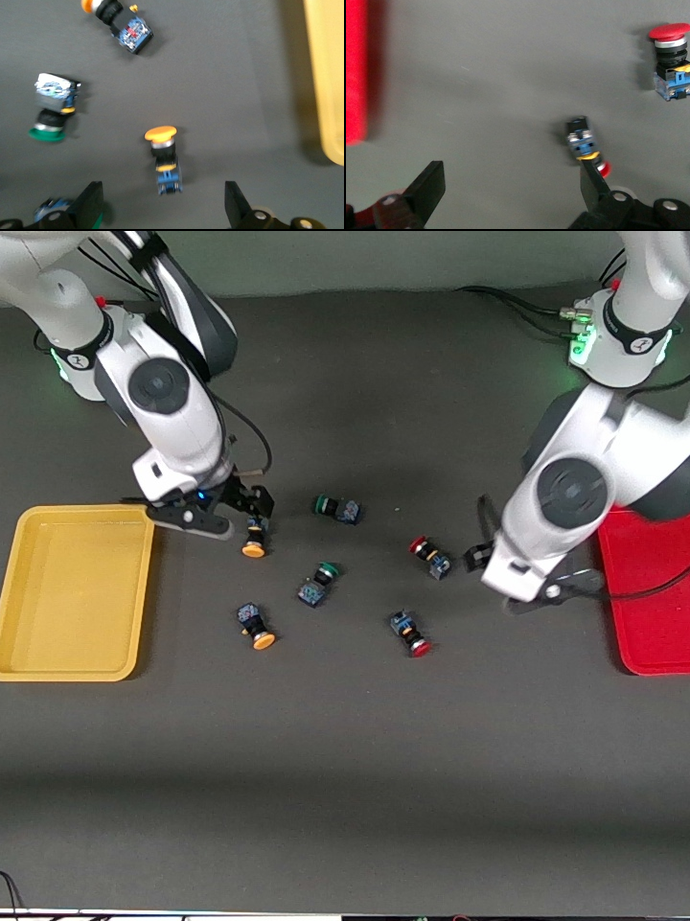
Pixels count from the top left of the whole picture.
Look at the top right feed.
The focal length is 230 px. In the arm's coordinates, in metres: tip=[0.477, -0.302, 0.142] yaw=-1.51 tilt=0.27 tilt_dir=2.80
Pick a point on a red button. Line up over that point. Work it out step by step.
Red button: pixel (586, 145)
Where the gripper would land: (531, 96)
Error right in the image ≈ 0.068 m
Error up in the image ≈ -0.049 m
Image right, in the arm's axes = (cos(yaw), sin(yaw)) = (cos(-1.51), sin(-1.51)) = (0.061, -0.998)
Image up, in the arm's axes = (-sin(yaw), cos(yaw)) = (0.998, 0.061)
Move = error right · image right + error up · image up = 0.068 · (0.061, -0.998) + (-0.049) · (0.998, 0.061) = (-0.045, -0.071) m
Target = tip + move = (0.477, -0.302) + (-0.045, -0.071) = (0.432, -0.373) m
Distance to move = √((-0.045)² + (-0.071)²) = 0.084 m
Already lined up (within 0.02 m)? 0.084 ≥ 0.02, so no
